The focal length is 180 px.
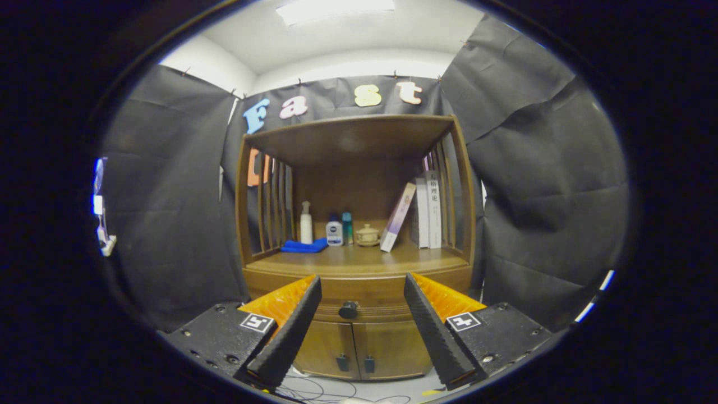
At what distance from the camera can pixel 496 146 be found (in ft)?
2.288

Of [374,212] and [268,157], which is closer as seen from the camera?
[268,157]

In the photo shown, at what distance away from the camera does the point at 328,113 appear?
1136mm

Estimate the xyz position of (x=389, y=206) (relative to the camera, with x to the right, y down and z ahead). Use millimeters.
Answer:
(95, 10, 688)

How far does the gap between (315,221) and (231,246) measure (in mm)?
865

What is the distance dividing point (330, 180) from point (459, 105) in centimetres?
107.5

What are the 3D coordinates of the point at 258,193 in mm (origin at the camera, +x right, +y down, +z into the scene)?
(-316, -36, 476)

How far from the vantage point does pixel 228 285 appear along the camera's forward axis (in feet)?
2.978

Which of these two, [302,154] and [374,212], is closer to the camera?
[302,154]

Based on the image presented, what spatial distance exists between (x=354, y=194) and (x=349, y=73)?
1420 mm

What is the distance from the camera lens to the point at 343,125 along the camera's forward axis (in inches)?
15.64

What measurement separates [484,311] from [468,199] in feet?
1.077

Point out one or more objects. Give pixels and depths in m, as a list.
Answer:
- small lidded ceramic pot (368, 235): 0.614 m
- worktop (359, 259): 0.463 m
- dark cap (334, 217): 0.660 m
- folded blue cloth (304, 248): 0.554 m
- white pump bottle (305, 223): 0.656 m
- closed drawer (364, 294): 0.333 m

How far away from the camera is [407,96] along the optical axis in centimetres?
111.4

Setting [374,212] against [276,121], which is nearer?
[374,212]

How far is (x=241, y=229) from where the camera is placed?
374 mm

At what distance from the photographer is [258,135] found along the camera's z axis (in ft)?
1.271

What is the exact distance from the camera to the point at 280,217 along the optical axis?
61.7 cm
